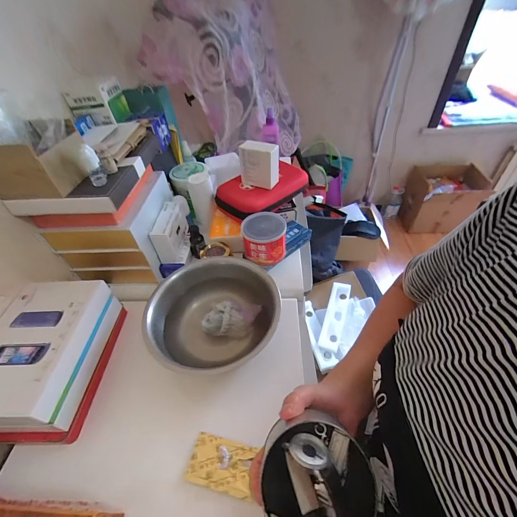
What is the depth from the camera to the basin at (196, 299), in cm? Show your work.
Edge pixels: (143, 315), (280, 315)
Actual size across the view ≈ 22.2 cm
Apparent size = 280 - 143 = 137 px
Focal length ≈ 270 px
Depth = focal length × actual size / apparent size = 270 × 22.2 / 137 = 43.8 cm
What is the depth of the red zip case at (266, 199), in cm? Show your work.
Edge pixels: (217, 206), (307, 174)
Actual size across the view ≈ 21.6 cm
Apparent size = √((307 - 217)² + (206 - 174)²) = 96 px
Depth = focal length × actual size / apparent size = 270 × 21.6 / 96 = 60.8 cm
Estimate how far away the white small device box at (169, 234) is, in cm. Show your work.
Edge pixels: (174, 196), (176, 263)
Actual size across the view ≈ 14.0 cm
Apparent size = √((176 - 174)² + (263 - 196)²) = 67 px
Depth = focal length × actual size / apparent size = 270 × 14.0 / 67 = 56.4 cm
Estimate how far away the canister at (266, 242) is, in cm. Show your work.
Edge pixels: (263, 212), (263, 266)
Actual size across the view ≈ 10.6 cm
Apparent size = 266 - 212 = 54 px
Depth = focal length × actual size / apparent size = 270 × 10.6 / 54 = 53.0 cm
